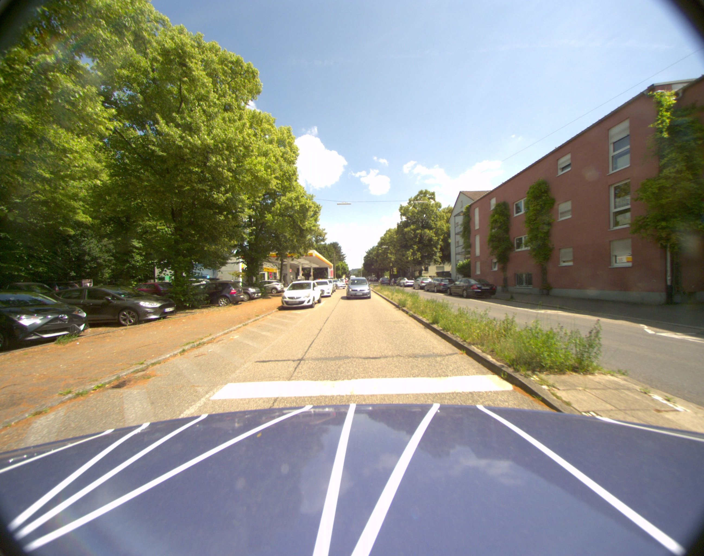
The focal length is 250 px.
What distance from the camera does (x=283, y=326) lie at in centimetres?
898

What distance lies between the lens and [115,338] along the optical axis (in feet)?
23.1

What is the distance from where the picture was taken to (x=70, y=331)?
6555mm

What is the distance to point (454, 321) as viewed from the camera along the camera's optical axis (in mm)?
7575

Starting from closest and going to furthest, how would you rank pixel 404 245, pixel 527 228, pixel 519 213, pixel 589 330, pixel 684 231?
pixel 589 330, pixel 684 231, pixel 527 228, pixel 519 213, pixel 404 245

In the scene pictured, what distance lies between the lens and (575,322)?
8594 mm

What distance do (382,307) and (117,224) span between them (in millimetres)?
25908

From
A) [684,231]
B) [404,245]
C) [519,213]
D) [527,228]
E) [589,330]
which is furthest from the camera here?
[404,245]

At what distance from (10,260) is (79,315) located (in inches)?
558

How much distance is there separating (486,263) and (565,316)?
14780 mm

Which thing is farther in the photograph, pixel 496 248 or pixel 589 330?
pixel 496 248

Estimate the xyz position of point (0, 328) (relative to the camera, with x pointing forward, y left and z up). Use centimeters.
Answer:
(562, 803, -108)

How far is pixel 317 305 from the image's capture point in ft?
50.4

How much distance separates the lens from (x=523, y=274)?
61.5ft

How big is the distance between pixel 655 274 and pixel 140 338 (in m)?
19.2

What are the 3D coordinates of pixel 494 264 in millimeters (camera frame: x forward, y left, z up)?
(22725, -12997, 1475)

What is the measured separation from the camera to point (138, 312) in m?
8.56

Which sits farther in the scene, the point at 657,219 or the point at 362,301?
the point at 362,301

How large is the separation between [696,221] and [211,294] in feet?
71.4

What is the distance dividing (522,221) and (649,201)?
8.65 metres

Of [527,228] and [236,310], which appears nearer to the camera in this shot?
[236,310]

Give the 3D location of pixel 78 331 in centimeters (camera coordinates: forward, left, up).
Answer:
(677, 752, -138)

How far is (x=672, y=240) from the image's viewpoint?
981cm
